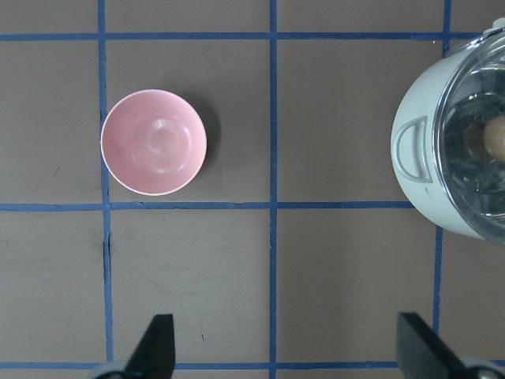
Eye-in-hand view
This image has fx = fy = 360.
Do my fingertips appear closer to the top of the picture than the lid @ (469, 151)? no
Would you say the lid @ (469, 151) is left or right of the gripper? right
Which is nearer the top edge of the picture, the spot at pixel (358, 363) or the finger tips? the finger tips
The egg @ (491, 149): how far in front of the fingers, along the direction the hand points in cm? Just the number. 31.1
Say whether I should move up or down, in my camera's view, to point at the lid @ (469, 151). up
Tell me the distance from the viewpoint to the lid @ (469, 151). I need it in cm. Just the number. 47.8
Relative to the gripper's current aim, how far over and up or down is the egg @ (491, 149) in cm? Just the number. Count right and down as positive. (+28.9, -7.7)
